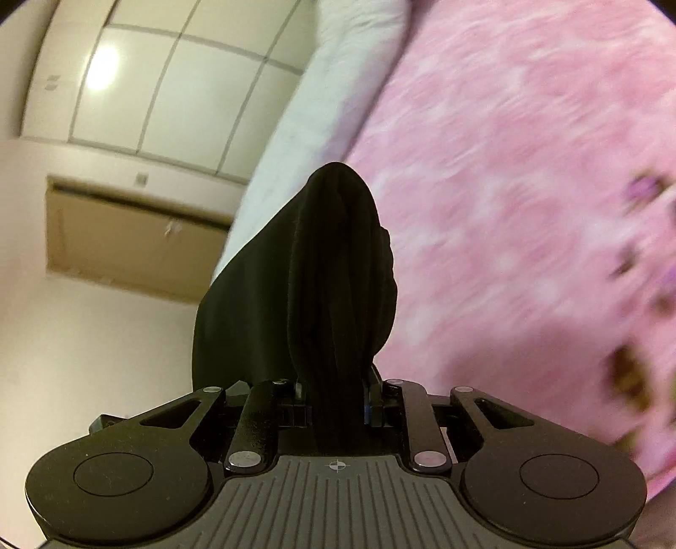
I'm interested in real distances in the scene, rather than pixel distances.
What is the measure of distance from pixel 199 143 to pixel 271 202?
146.5 centimetres

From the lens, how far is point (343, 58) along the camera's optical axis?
61.0 cm

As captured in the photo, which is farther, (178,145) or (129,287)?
(129,287)

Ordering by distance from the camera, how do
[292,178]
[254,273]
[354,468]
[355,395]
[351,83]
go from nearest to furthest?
1. [354,468]
2. [355,395]
3. [254,273]
4. [351,83]
5. [292,178]

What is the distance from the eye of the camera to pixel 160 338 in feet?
7.248

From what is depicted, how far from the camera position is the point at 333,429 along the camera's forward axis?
0.323 feet

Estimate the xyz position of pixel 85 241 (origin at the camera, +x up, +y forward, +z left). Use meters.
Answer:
(0.391, 1.863, 1.910)

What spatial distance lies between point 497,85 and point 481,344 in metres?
0.351

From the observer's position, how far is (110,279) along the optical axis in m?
2.140

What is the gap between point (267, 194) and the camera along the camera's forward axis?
0.905 meters

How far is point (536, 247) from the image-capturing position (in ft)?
0.877

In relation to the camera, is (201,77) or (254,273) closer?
(254,273)

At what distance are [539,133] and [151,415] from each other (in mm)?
401

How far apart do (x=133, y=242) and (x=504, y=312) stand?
244.6cm

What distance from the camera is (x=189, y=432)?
0.207 feet

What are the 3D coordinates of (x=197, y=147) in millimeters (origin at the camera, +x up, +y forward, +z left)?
(981, 1855, 930)

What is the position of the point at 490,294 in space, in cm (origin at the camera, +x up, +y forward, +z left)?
(-0.3, 31.5, -16.7)

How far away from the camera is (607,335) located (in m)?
0.184

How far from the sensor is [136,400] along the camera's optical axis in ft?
5.607

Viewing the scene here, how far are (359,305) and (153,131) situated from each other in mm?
2272

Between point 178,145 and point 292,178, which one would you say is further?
point 178,145

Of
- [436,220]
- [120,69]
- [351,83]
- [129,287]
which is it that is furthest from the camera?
[129,287]

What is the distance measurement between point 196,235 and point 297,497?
2380mm
